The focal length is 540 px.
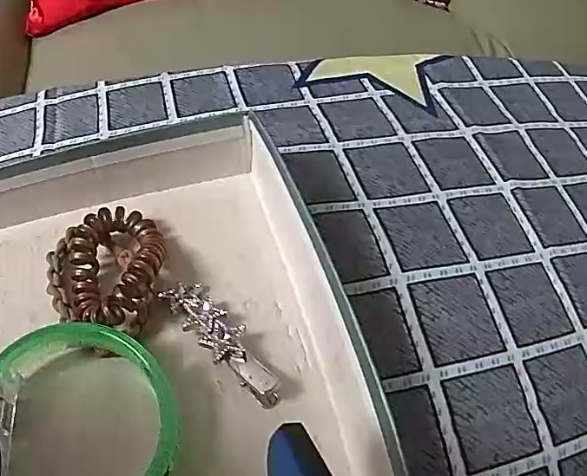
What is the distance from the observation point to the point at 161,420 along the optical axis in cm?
15.7

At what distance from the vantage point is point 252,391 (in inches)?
7.16

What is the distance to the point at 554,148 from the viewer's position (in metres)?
0.288

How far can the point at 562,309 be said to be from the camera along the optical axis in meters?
0.217

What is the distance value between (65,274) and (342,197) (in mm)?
129

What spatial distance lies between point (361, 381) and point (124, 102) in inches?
8.69

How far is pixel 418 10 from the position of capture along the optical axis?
55.8 cm

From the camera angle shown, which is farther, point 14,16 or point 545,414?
point 14,16

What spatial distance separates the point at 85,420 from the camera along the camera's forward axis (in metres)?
0.168

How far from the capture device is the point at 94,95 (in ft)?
0.990

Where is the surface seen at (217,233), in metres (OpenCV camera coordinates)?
(-0.033, -0.002, 0.230)

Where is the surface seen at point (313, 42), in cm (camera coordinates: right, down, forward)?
(2.9, -19.4, 51.5)

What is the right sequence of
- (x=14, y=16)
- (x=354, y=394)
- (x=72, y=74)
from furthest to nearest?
1. (x=14, y=16)
2. (x=72, y=74)
3. (x=354, y=394)

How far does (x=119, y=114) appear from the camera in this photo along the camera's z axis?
292mm

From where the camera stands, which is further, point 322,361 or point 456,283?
point 456,283

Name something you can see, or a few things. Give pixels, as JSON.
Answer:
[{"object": "tray", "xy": [329, 264]}, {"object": "green bangle", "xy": [82, 429]}]

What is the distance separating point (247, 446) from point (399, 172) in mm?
154

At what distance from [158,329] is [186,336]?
11 mm
